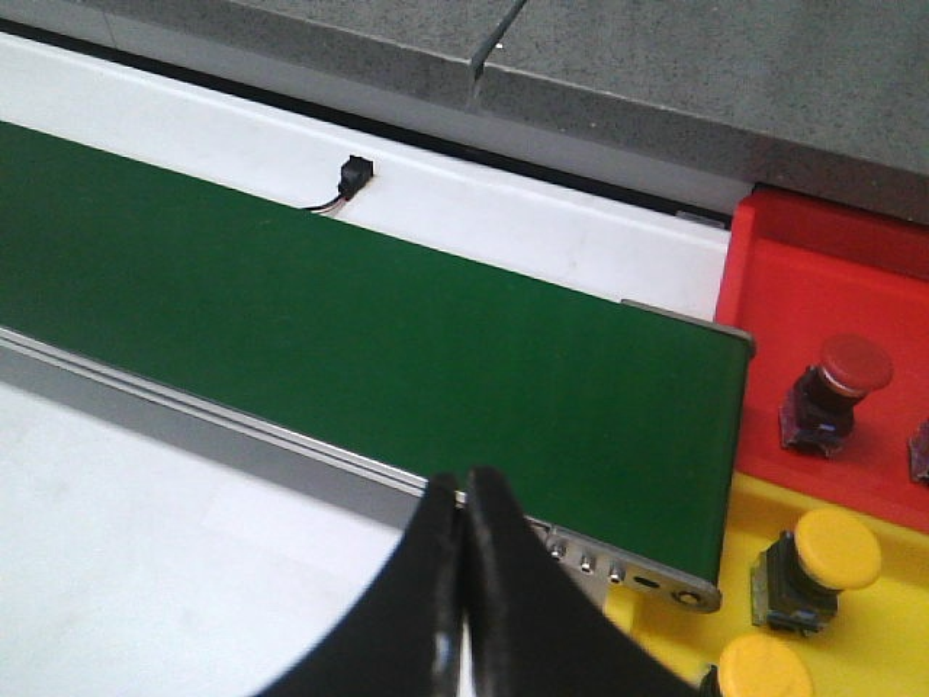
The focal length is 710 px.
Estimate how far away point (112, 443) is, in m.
0.431
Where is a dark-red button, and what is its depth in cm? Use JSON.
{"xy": [849, 371], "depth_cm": 38.5}
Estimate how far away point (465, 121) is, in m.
0.588
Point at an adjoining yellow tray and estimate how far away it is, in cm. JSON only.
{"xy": [675, 626], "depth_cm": 37.2}
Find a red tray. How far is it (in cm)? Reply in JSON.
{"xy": [784, 291], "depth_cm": 52.6}
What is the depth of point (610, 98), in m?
0.514
